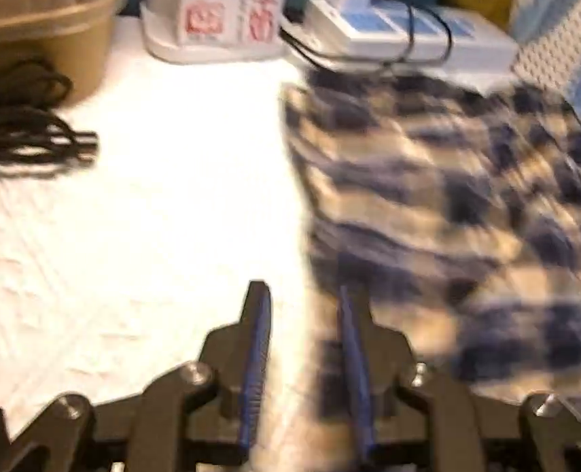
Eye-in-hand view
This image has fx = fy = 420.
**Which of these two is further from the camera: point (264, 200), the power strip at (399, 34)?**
the power strip at (399, 34)

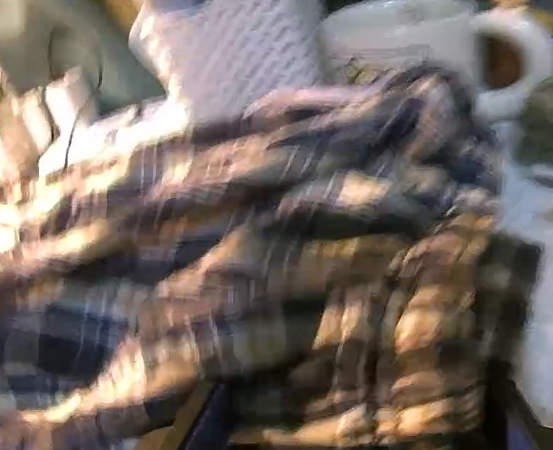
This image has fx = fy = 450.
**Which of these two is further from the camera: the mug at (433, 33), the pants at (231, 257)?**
the mug

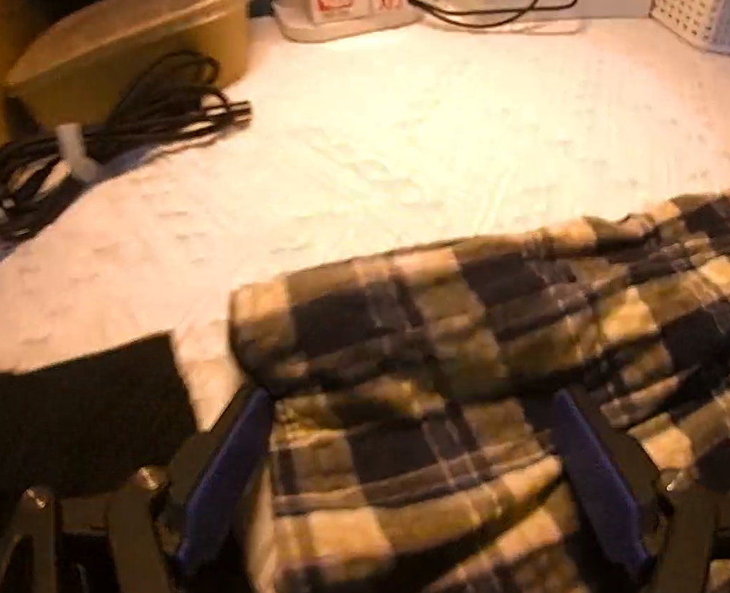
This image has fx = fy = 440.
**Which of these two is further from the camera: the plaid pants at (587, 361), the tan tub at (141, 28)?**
the tan tub

